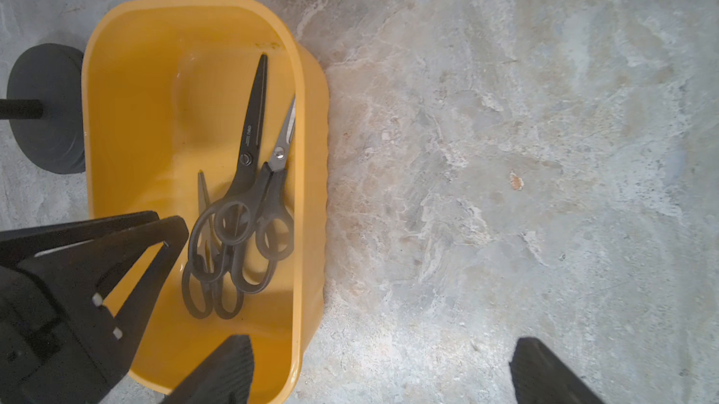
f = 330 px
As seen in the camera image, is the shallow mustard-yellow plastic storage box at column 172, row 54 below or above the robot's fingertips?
Above
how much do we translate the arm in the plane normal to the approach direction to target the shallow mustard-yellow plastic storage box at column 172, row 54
17.0 cm to the left, 4.4 cm up
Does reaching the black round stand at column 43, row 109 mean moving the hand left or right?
Left
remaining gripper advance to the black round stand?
Around 22.5 cm
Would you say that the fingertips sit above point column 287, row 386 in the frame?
Yes
